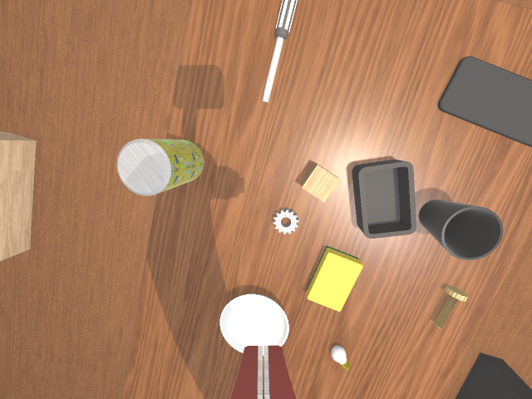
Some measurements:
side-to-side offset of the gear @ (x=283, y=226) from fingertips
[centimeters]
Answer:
It's 3.3 centimeters to the right.
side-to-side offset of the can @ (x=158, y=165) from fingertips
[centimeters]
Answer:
It's 11.8 centimeters to the left.
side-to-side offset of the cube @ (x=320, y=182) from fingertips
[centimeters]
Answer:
It's 8.0 centimeters to the right.
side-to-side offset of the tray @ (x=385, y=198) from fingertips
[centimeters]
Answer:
It's 18.4 centimeters to the right.
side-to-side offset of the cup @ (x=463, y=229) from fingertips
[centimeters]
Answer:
It's 27.7 centimeters to the right.
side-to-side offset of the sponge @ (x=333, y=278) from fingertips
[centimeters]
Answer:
It's 10.8 centimeters to the right.
